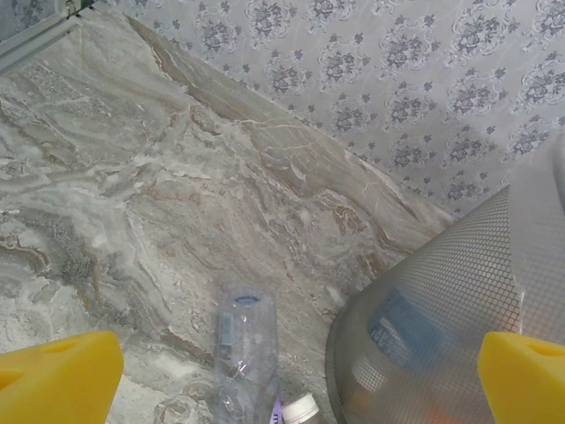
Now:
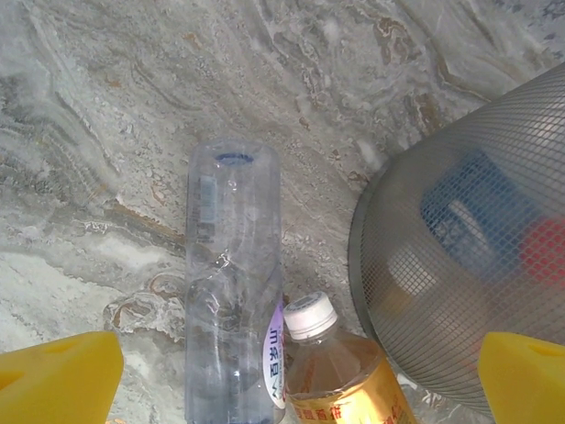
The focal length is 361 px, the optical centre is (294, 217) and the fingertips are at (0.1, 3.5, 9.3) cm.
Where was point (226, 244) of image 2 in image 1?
[239, 360]
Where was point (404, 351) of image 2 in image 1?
out of view
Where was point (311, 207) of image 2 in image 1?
[297, 334]
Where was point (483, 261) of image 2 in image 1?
[415, 365]
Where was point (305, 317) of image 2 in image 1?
[296, 407]
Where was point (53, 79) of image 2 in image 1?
[137, 253]
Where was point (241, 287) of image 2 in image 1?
[249, 393]
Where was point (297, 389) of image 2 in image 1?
out of view
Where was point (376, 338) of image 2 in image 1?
out of view
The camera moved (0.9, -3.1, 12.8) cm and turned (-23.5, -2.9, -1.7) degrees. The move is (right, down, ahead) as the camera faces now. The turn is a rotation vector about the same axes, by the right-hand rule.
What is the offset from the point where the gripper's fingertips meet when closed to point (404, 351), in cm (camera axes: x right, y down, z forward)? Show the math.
In image 1: out of view, so can't triangulate
Depth ≈ 23.5 cm
Right of the camera ≈ 7.3 cm
Down from the camera ≈ 8.8 cm
Offset = (right, down, depth) − fingertips = (7.3, 8.8, 23.5) − (0.1, 3.5, 9.3) = (7.2, 5.3, 14.2) cm
Between the fingers? no
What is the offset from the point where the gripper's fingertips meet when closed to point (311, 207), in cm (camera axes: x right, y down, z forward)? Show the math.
In image 1: (297, 334)
Lens distortion: small
Without the rotation = (297, 334) rotated by (23.5, 2.9, 1.7) degrees = (314, 182)
Shift in y = 182 − 207 = -25 px
Pixels from centre = 182 − 217 = -35 px
Depth = (focal length × move down − pixels from centre × move ahead) / shift = (361 × (-3.1) − (-35) × 12.8) / (-25) = (-1119.1 − (-448)) / (-25) = -671.1 / (-25) = 26.8 cm
Right of the camera = (x − centre x) × depth / focal length = (311 − 294) × 26.8 / 361 = 1.3 cm
Down from the camera = (y − centre y) × depth / focal length = (207 − 217) × 26.8 / 361 = -0.7 cm
Offset = (right, down, depth) − fingertips = (1.3, -0.7, 26.8) − (0.1, 3.5, 9.3) = (1.2, -4.2, 17.5) cm
Between the fingers? no
